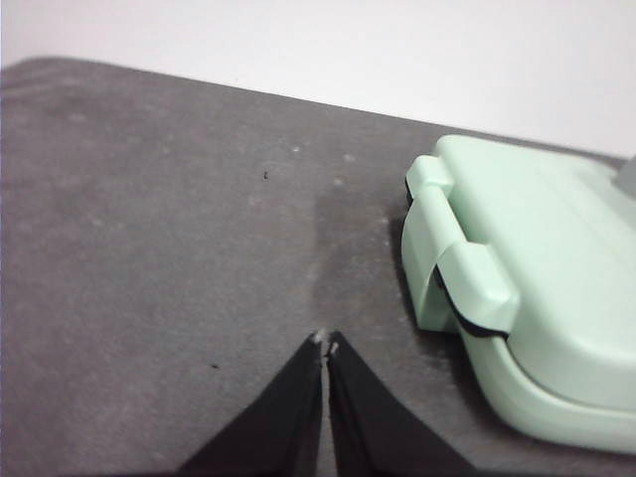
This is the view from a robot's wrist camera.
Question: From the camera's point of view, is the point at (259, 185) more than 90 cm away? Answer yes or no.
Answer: No.

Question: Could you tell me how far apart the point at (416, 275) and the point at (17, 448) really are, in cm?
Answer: 23.6

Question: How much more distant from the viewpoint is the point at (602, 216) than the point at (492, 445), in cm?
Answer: 5.6

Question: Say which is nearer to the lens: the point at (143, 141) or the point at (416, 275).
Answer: point at (416, 275)

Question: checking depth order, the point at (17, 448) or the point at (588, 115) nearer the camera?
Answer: point at (17, 448)

